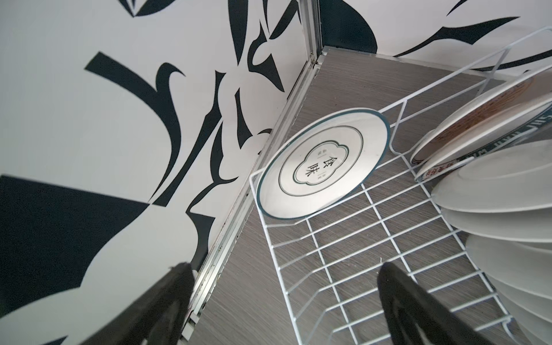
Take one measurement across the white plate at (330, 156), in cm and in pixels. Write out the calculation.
Actual size ~ 18.7 cm
Edge pixels: (261, 209), (384, 117)
Size in the image = sqrt((384 - 261)**2 + (209 - 117)**2) = 154 px
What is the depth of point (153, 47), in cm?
21.2
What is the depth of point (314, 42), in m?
0.49
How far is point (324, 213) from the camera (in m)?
0.35
